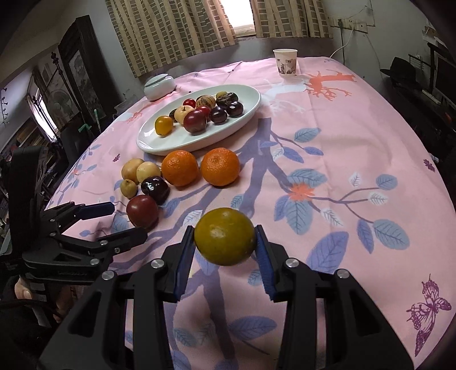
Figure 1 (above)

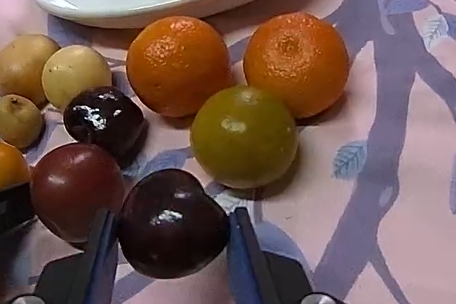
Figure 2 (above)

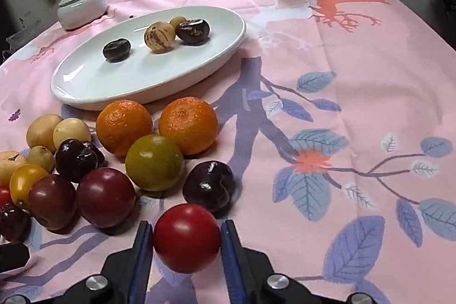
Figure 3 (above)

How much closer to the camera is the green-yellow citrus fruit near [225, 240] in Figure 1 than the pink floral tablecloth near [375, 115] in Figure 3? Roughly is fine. 4in
